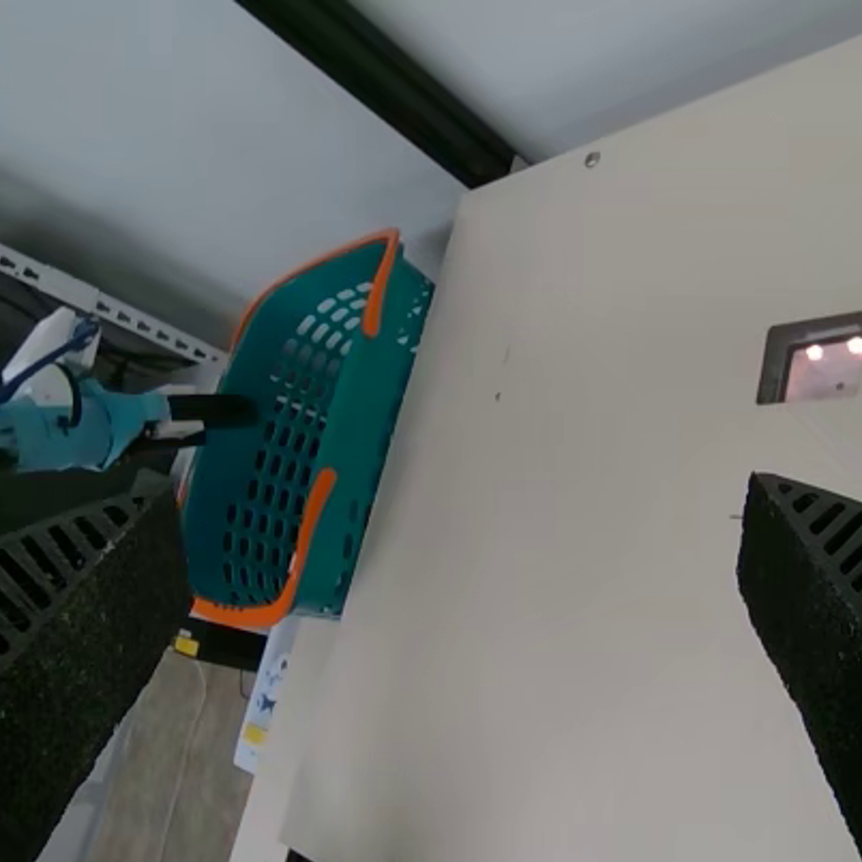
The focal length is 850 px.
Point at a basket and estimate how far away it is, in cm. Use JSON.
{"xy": [376, 429], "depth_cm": 74.4}
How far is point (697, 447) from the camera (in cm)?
51.2
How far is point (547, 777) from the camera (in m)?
0.514
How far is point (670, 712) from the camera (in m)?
0.469
